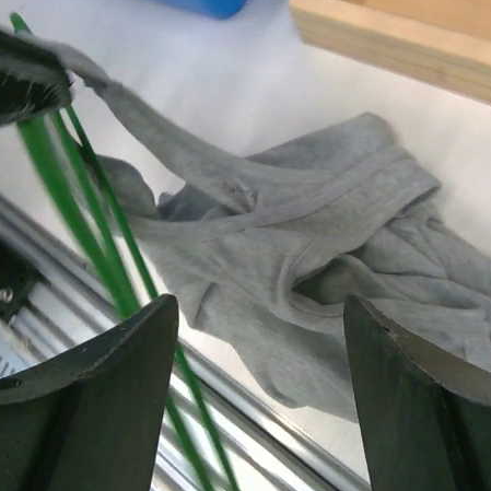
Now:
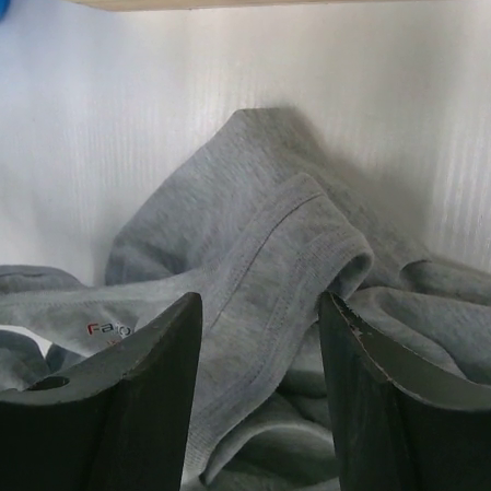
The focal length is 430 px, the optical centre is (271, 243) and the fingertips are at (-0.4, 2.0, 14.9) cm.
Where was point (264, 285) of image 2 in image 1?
[374, 189]
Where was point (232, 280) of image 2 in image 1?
[357, 180]
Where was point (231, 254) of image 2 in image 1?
[358, 167]
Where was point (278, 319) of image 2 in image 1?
[376, 208]
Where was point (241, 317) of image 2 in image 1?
[354, 201]
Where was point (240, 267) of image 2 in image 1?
[365, 174]
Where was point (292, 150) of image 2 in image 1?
[390, 141]
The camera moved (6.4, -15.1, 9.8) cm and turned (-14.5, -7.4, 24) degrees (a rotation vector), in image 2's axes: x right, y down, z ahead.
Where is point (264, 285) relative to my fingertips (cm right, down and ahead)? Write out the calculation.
In image 1: (374, 189)
Lens distortion: small
Without the rotation = (374, 189) rotated by (14.5, 7.4, -24) degrees = (385, 15)
Parallax in y = 15 − 285 = -270 px
Pixels from centre = 15 − 243 = -228 px
Depth = (focal length × move down − pixels from centre × move ahead) / parallax = (430 × (-15.1) − (-228) × 9.8) / (-270) = (-6493 − (-2234.4)) / (-270) = -4258.6 / (-270) = 15.8 cm
Right of the camera = (x − centre x) × depth / focal length = (264 − 271) × 15.8 / 430 = -0.3 cm
Down from the camera = (y − centre y) × depth / focal length = (285 − 243) × 15.8 / 430 = 1.5 cm
Offset = (right, down, depth) − fingertips = (-0.3, 1.5, 15.8) − (-0.4, 2.0, 14.9) = (0.1, -0.5, 0.9) cm
Between the fingers? maybe
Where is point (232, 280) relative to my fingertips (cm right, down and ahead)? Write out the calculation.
In image 1: (357, 180)
Lens distortion: small
Without the rotation = (357, 180) rotated by (14.5, 7.4, -24) degrees = (363, 14)
Parallax in y = 14 − 280 = -266 px
Pixels from centre = 14 − 243 = -229 px
Depth = (focal length × move down − pixels from centre × move ahead) / parallax = (430 × (-15.1) − (-229) × 9.8) / (-266) = (-6493 − (-2244.2)) / (-266) = -4248.8 / (-266) = 16.0 cm
Right of the camera = (x − centre x) × depth / focal length = (232 − 271) × 16.0 / 430 = -1.5 cm
Down from the camera = (y − centre y) × depth / focal length = (280 − 243) × 16.0 / 430 = 1.4 cm
Offset = (right, down, depth) − fingertips = (-1.5, 1.4, 16.0) − (-0.4, 2.0, 14.9) = (-1.1, -0.6, 1.1) cm
Between the fingers? maybe
